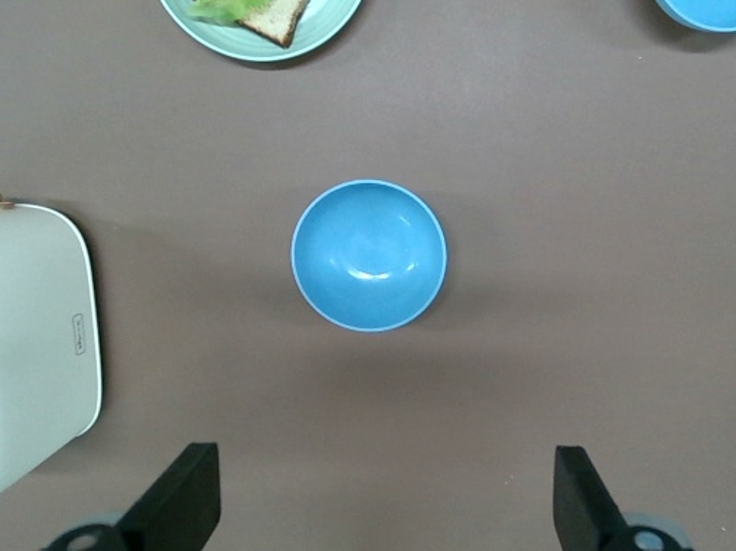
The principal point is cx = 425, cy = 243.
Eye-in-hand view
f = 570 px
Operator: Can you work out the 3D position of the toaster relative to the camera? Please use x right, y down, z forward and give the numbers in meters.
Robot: (-0.318, 0.062, 0.448)
